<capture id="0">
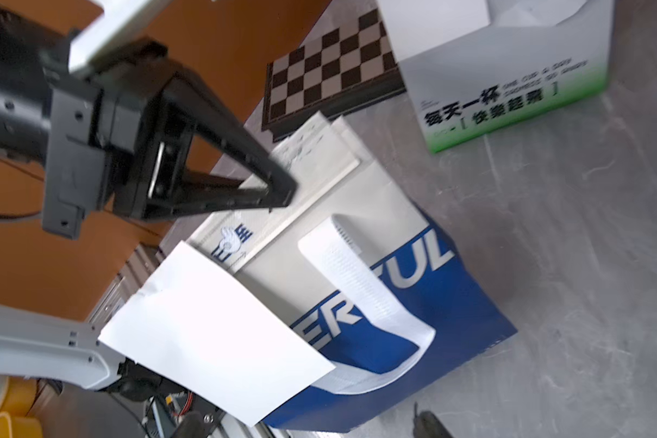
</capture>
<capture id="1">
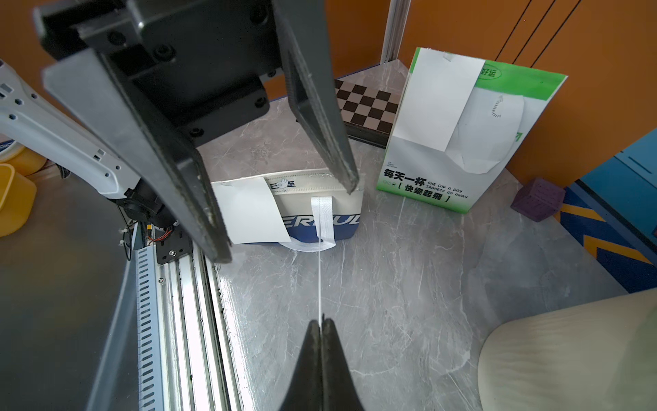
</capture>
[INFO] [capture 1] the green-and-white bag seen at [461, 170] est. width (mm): 199
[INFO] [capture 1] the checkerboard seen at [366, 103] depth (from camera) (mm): 629
